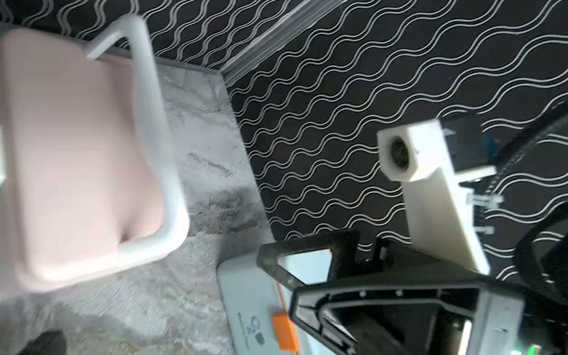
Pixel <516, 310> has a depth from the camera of 6.7 in.
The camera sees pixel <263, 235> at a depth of 27.0 in.
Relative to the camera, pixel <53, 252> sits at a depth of 7.9 in.
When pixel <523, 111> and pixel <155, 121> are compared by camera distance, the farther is pixel <523, 111>.
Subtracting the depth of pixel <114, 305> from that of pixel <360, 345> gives -10.1 in.
